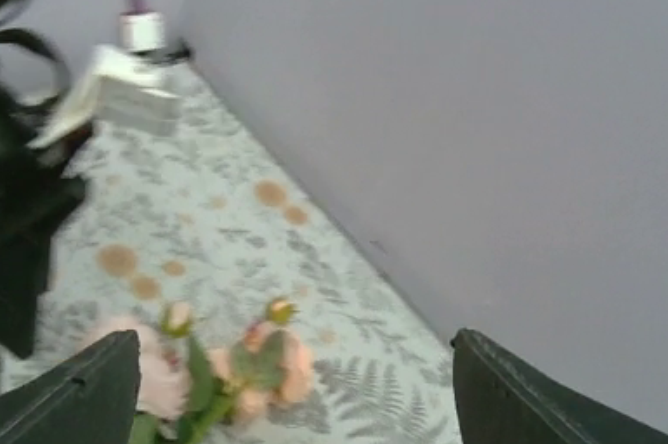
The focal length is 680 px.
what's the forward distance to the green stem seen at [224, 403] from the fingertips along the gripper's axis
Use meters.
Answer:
around 0.184 meters
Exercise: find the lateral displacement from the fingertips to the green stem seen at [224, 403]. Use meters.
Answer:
left 0.061 meters
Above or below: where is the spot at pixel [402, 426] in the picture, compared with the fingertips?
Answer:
below
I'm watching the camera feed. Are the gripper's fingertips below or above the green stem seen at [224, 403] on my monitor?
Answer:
above
